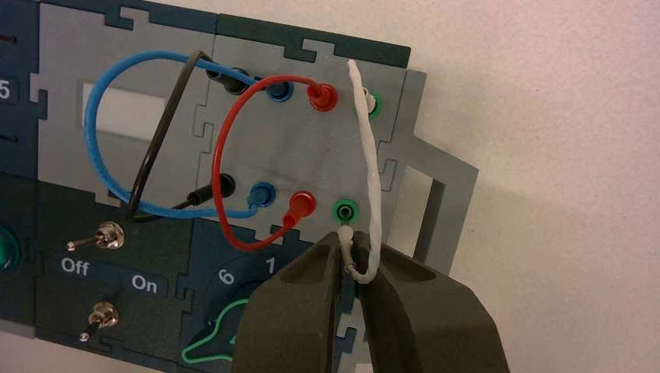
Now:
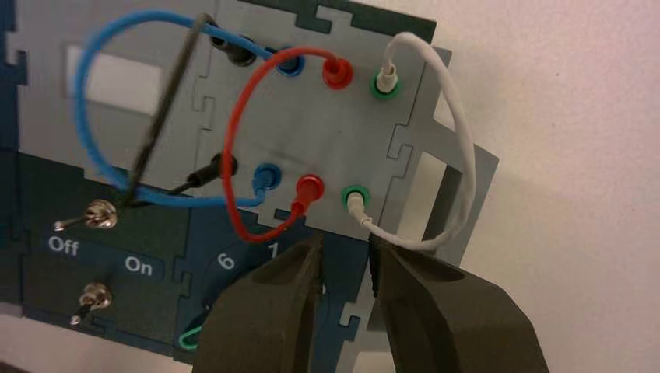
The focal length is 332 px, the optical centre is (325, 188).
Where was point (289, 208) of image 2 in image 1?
[281, 221]
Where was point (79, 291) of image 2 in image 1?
[88, 309]
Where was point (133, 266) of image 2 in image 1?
[139, 285]
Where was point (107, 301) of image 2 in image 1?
[114, 320]
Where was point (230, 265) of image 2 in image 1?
[230, 280]
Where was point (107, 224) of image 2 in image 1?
[115, 244]
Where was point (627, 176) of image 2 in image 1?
[615, 184]
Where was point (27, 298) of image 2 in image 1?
[39, 318]
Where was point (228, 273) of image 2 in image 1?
[228, 288]
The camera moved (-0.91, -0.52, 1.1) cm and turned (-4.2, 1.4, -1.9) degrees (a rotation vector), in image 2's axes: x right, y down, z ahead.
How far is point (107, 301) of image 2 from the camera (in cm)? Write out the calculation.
In image 1: (114, 320)
Lens distortion: small
Without the rotation = (114, 320) rotated by (4.2, -1.4, 1.9) degrees = (104, 287)
Disparity in y = 287 − 301 = -14 px
Pixels from centre = 287 − 188 = 99 px
Depth = (focal length × move down − pixels from centre × move ahead) ÷ disparity = (332 × (-0.52) − 99 × 1.1) ÷ (-14) = (-172.64 − 108.9) ÷ (-14) = -281.54 ÷ (-14) = 20.1 cm
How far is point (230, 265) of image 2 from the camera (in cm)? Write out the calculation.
In image 1: (230, 280)
Lens distortion: small
Without the rotation = (230, 280) rotated by (4.2, -1.4, 1.9) degrees = (220, 252)
Disparity in y = 252 − 265 = -13 px
Pixels from centre = 252 − 188 = 64 px
Depth = (focal length × move down − pixels from centre × move ahead) ÷ disparity = (332 × (-0.52) − 64 × 1.1) ÷ (-13) = (-172.64 − 70.4) ÷ (-13) = -243.04 ÷ (-13) = 18.7 cm
